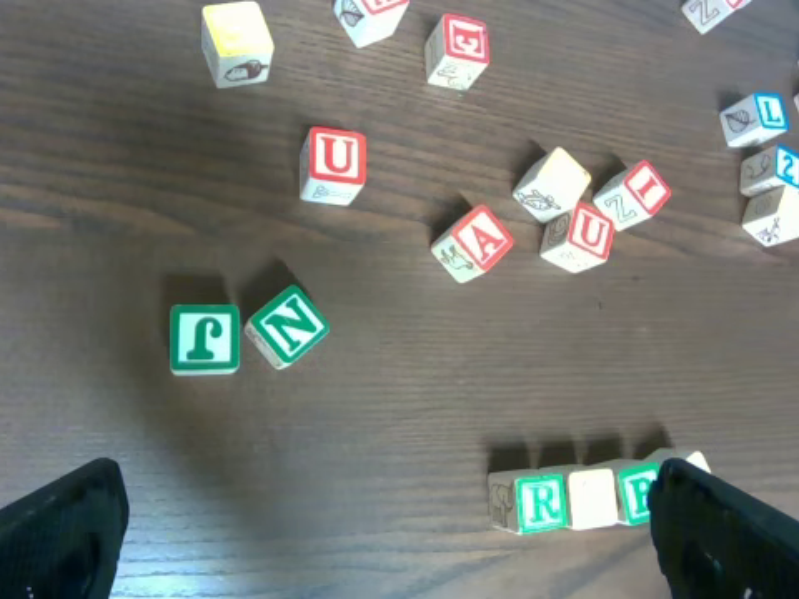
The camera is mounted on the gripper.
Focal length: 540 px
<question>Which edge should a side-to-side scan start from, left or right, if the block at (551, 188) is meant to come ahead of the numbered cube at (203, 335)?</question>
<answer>Right</answer>
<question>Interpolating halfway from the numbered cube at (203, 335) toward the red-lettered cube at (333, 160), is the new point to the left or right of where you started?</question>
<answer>Right</answer>
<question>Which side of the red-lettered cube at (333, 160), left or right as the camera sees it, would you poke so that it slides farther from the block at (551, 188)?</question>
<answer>Right</answer>
